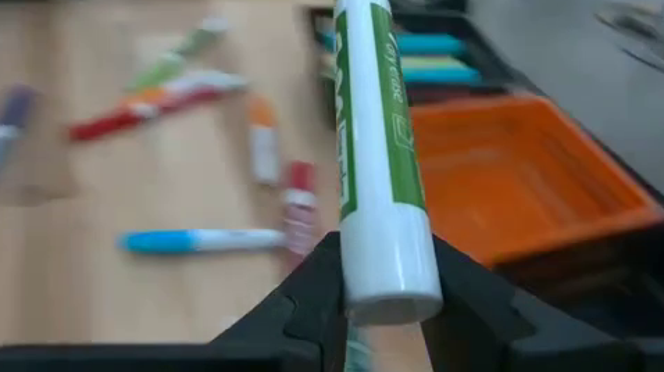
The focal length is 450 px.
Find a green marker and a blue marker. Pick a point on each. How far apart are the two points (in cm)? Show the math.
Green marker: pixel (167, 68), depth ≈ 37.0 cm
Blue marker: pixel (202, 239), depth ≈ 25.2 cm
Gap across the image ≈ 13.9 cm
Depth gap = 37.0 - 25.2 = 11.8 cm
Straight-line distance = √(gap across the image² + depth gap²) = √(13.9² + 11.8²) = 18.2 cm
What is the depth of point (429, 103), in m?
0.34
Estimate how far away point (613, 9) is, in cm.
297.2
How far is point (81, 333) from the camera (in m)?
0.22
